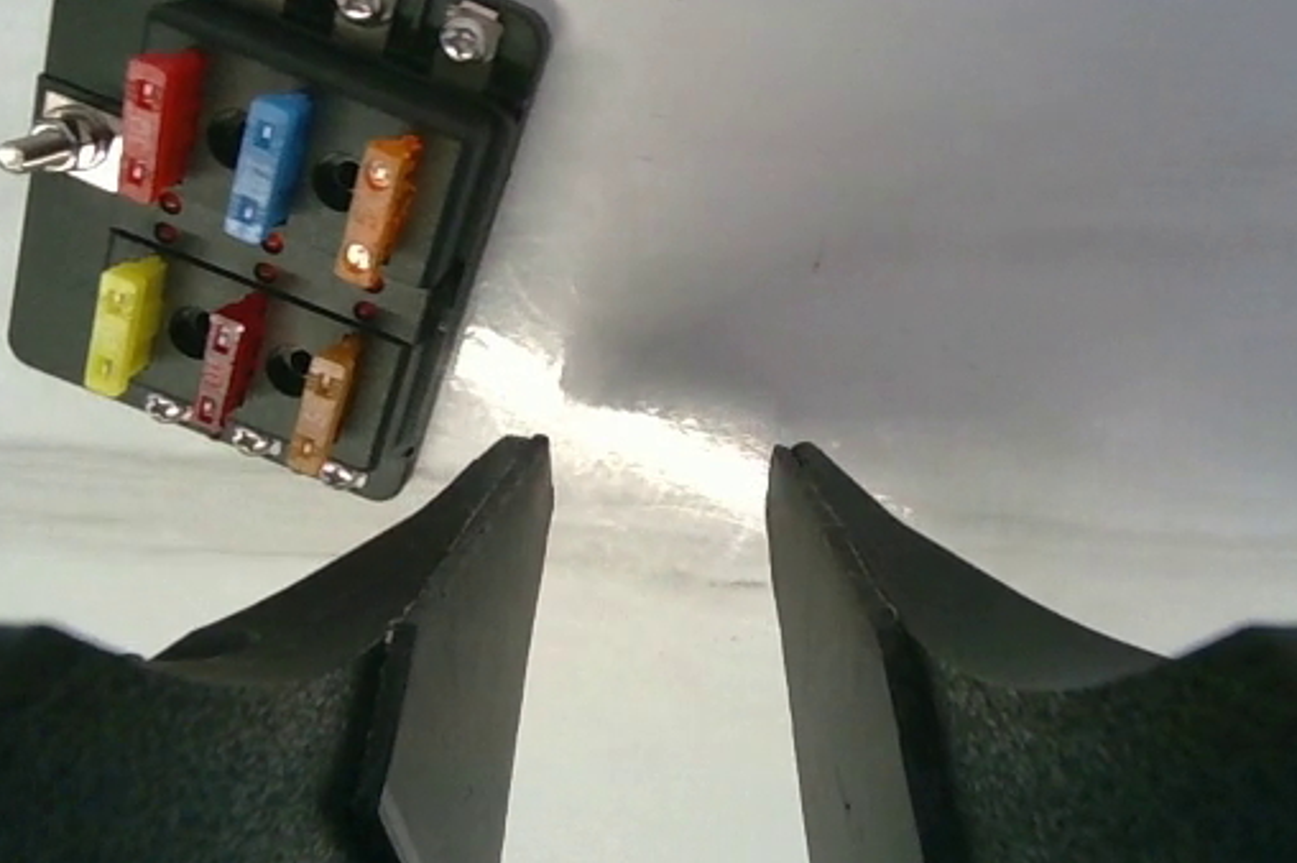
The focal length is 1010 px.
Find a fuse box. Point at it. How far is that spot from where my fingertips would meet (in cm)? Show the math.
Where the fingertips would meet: pixel (637, 463), depth ≈ 14.9 cm
Fuse box: pixel (264, 157), depth ≈ 12.9 cm
Forward = object depth − fingertip depth = 12.9 − 14.9 = -2.0 cm
Right of the fingertips ≈ -4.8 cm
Down from the fingertips ≈ -4.2 cm
Distance = √(forward² + right² + down²) = √((-2.0)² + (-4.8)² + (-4.2)²) = 6.7 cm
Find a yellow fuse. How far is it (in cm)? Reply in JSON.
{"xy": [134, 284], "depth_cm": 14.2}
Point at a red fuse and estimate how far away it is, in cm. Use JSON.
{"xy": [162, 80], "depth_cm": 12.6}
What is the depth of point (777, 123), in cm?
14.6
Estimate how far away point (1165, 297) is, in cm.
15.1
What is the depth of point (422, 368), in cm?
15.6
